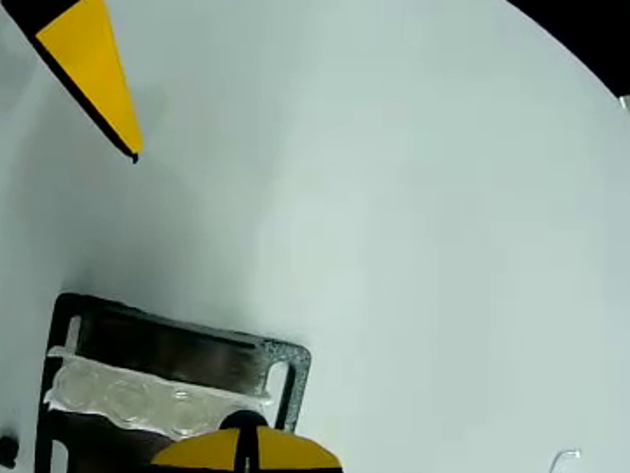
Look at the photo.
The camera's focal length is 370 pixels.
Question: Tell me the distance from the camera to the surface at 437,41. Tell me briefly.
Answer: 0.264 m, roughly.

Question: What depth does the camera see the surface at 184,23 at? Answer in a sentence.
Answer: That's 0.206 m.

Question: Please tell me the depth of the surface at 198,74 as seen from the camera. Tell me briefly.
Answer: Approximately 0.202 m.

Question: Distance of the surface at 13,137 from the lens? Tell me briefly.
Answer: Roughly 0.162 m from the viewpoint.

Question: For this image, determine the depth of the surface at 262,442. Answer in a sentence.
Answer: The camera is 0.091 m from the surface at 262,442.

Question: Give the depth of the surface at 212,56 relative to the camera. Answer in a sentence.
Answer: The camera is 0.206 m from the surface at 212,56.

